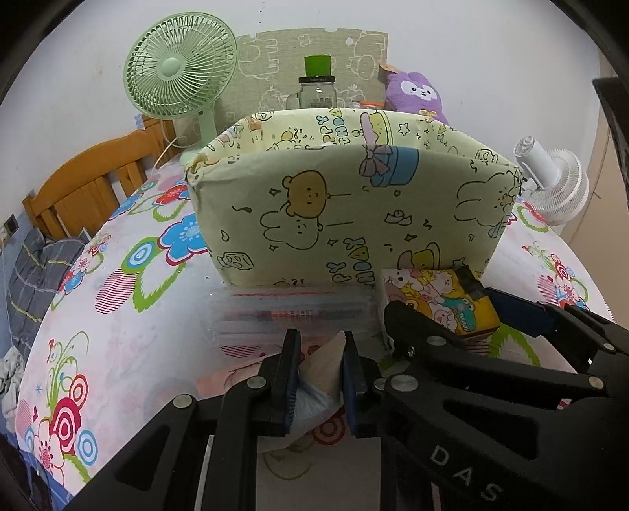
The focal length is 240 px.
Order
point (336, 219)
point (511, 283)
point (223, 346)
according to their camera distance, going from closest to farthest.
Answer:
point (336, 219), point (223, 346), point (511, 283)

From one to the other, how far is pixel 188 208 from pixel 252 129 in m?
0.139

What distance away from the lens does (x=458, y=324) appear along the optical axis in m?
0.117

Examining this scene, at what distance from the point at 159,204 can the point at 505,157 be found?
0.961m

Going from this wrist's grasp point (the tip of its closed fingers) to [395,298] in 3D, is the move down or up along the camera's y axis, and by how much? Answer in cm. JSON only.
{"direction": "up", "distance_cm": 2.1}

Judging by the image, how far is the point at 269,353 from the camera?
135mm

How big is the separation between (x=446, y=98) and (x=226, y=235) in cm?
69.8

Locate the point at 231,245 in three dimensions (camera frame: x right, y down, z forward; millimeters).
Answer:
(-46, -16, 124)

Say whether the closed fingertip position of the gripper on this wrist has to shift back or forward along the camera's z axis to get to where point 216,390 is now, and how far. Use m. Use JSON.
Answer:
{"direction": "back", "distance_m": 0.020}

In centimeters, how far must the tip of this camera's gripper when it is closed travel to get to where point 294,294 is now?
2.8

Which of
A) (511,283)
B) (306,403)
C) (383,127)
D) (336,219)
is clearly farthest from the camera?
(383,127)

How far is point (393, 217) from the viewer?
12.0 cm

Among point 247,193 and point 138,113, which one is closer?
point 247,193

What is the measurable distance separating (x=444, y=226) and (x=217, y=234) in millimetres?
125

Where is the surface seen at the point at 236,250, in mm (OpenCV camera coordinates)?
(-44, -13, 127)

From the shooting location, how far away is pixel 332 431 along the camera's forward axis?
0.341ft

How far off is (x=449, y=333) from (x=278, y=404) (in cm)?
6.7

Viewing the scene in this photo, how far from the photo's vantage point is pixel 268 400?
70 mm

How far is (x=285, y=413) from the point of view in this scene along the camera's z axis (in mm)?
65

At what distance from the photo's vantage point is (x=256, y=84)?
1.436ft

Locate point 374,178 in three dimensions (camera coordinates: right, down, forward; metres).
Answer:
(0.026, -0.044, 0.103)

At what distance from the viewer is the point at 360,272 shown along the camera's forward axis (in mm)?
149

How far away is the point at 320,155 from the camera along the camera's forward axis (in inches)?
3.69

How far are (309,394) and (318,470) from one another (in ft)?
0.150

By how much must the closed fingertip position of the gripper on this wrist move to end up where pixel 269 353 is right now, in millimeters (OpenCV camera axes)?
(-27, 11, 4)

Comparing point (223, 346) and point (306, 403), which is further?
point (223, 346)
